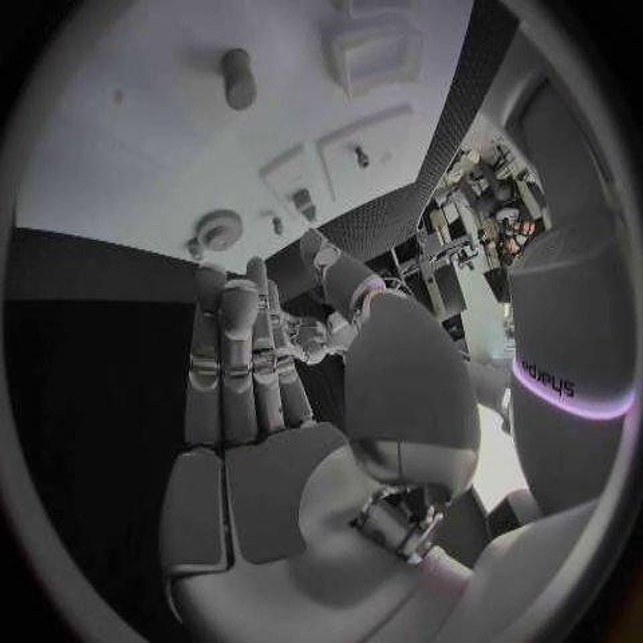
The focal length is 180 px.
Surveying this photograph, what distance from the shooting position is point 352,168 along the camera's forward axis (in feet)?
0.659

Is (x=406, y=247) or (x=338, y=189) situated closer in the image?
(x=338, y=189)

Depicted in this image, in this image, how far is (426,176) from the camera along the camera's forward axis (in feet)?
0.876

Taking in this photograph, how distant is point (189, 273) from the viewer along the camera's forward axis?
0.855 ft

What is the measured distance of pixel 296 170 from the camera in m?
0.179

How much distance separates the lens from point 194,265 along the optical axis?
25.0 centimetres

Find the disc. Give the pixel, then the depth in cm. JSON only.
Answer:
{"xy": [217, 229], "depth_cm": 18.9}

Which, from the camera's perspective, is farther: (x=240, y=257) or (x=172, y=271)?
(x=240, y=257)

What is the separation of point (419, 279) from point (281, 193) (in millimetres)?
1263

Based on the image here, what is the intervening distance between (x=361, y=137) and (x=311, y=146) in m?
0.058

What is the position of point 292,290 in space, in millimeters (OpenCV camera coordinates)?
(-85, -87, 637)

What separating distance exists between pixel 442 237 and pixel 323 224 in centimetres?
151.5

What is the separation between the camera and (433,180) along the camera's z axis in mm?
285

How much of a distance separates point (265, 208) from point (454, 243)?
1376 mm

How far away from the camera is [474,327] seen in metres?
2.691

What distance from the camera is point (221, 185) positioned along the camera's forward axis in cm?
15.0

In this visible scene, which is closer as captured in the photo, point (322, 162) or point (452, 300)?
point (322, 162)

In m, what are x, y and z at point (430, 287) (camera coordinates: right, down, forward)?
(0.803, -0.186, 1.115)
